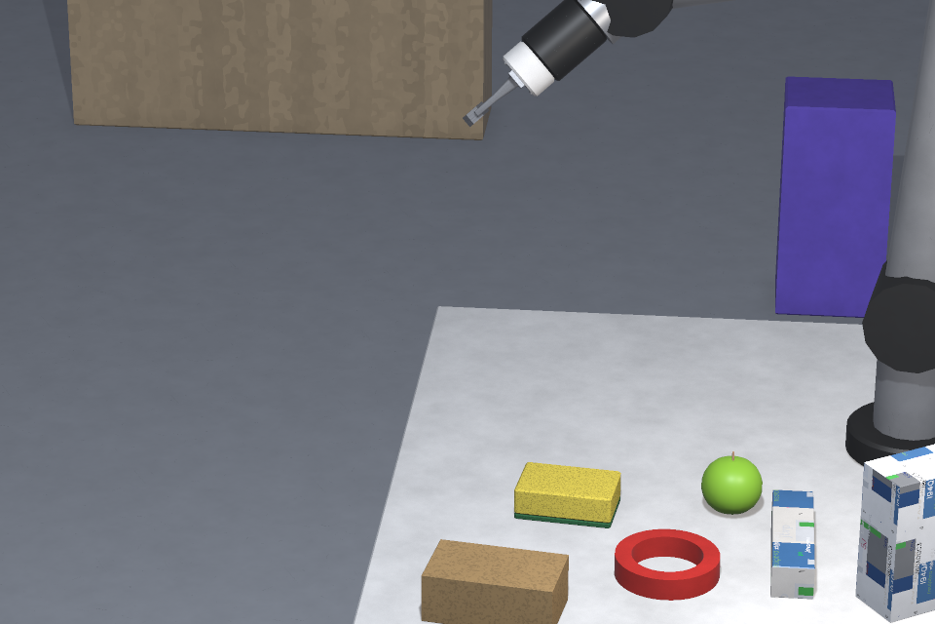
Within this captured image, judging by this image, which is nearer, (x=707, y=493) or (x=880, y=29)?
(x=707, y=493)

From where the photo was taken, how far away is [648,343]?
357.3 centimetres

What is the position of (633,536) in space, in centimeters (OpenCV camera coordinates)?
(17.7, 23.9, 306.7)

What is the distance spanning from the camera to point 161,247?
5.665 meters

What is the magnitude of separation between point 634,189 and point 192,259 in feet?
3.139

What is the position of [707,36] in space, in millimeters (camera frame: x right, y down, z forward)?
(570, -654, 6854)

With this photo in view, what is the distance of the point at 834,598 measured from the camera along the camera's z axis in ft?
9.831

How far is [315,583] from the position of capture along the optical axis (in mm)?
4446

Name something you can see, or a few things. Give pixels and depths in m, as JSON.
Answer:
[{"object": "box", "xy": [792, 544], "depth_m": 3.025}, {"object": "sponge", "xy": [567, 494], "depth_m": 3.128}]

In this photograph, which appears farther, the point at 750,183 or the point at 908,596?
the point at 750,183

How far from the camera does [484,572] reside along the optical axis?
2.933 m

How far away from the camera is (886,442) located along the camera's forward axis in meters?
3.249

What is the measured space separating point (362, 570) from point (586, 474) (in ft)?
4.471

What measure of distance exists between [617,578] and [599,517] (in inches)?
4.64

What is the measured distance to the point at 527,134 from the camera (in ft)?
20.500

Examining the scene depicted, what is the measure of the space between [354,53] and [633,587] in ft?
10.793

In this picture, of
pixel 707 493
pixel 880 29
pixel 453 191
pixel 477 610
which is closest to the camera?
pixel 477 610

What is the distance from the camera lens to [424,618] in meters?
2.948
